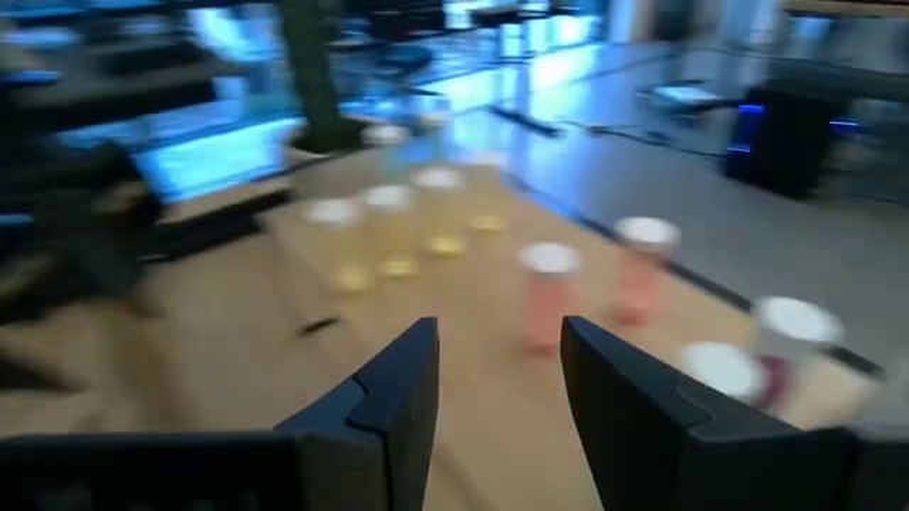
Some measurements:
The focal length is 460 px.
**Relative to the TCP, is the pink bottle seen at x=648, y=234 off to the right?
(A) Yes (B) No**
A

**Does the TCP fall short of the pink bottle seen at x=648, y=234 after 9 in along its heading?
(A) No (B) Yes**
A

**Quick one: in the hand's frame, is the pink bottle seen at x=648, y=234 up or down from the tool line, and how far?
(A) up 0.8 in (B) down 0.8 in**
B

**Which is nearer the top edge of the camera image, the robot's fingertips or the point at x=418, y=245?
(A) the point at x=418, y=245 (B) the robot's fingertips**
A

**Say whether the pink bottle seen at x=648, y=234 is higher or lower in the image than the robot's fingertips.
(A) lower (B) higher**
B

